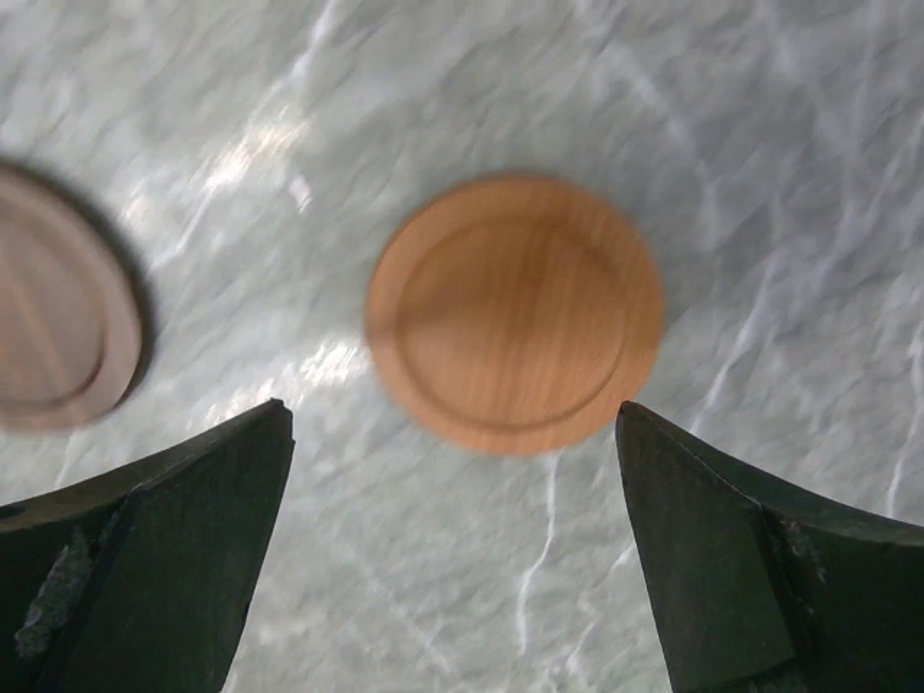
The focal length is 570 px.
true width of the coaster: 3.5 in.
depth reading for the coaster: 6.7 in.
